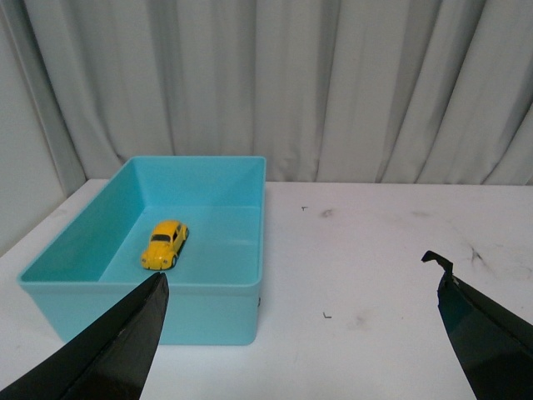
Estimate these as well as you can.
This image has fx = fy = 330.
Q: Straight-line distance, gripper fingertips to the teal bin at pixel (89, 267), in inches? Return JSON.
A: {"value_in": 16.2}
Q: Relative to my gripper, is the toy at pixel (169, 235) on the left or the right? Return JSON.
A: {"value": "left"}
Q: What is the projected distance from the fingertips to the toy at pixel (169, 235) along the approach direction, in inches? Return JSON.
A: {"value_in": 12.1}
